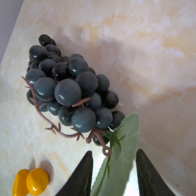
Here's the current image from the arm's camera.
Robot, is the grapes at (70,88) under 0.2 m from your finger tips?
Yes.
